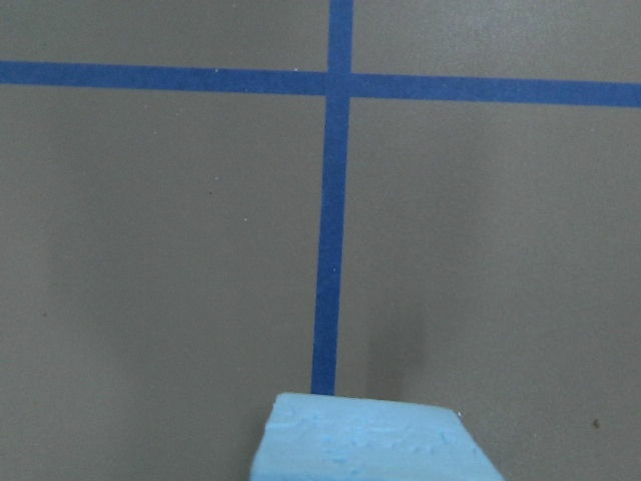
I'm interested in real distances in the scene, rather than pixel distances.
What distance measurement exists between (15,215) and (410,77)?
0.584 ft

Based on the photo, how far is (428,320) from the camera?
0.192m

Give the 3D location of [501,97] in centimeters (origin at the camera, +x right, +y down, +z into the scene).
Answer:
(7.5, -5.8, 19.1)

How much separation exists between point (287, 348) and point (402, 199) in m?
0.078

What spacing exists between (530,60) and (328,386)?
0.521 feet

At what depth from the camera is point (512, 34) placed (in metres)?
0.191

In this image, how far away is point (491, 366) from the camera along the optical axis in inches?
7.52

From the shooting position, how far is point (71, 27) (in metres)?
0.197

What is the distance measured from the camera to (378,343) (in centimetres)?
19.3

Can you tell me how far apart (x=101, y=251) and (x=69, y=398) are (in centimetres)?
6.5

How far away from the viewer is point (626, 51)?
7.44 inches

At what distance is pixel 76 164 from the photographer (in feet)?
0.647

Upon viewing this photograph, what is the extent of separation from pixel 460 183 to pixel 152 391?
0.512 ft

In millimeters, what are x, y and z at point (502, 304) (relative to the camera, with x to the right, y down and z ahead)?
(75, 27, 191)

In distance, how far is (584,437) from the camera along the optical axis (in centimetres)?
18.9

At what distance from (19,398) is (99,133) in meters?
0.119

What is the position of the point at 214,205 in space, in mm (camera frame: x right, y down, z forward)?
(-45, -14, 195)

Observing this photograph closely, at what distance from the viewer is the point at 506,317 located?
0.626 ft
